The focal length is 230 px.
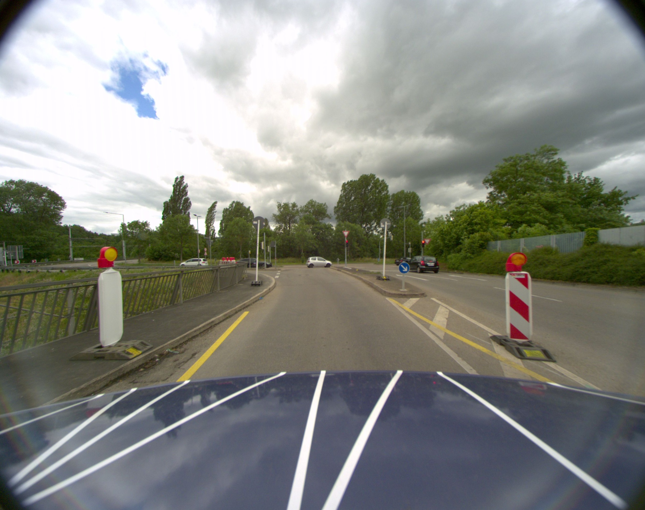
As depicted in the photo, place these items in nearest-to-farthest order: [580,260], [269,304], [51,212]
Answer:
[269,304] → [580,260] → [51,212]

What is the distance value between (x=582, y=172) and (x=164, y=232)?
6548cm

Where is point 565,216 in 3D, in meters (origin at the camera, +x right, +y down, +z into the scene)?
(23.68, -4.01, 22.20)

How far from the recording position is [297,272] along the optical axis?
72.3 feet

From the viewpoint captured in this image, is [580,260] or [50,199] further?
[50,199]

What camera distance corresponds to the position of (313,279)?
49.3 ft

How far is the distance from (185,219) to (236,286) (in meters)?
41.7

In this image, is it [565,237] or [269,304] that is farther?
[565,237]

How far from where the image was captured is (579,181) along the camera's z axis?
2745cm

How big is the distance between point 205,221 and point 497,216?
6619 cm

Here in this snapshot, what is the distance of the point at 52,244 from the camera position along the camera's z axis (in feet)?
229

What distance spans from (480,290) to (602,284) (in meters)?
5.53

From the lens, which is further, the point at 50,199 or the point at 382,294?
the point at 50,199

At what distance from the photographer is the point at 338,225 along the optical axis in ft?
168

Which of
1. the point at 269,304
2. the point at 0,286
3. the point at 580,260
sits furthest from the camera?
the point at 0,286

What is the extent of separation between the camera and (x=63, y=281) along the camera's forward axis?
69.6ft

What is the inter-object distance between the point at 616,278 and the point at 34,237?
11363 cm

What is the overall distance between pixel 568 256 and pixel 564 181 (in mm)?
24696

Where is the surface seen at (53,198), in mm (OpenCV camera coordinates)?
(-84499, -18346, 70863)

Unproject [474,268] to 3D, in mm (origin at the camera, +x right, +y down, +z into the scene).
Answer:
(11726, 860, 17670)

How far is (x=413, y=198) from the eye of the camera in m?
77.3

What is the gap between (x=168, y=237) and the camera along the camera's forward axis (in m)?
41.4

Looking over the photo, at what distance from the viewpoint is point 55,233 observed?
2897 inches
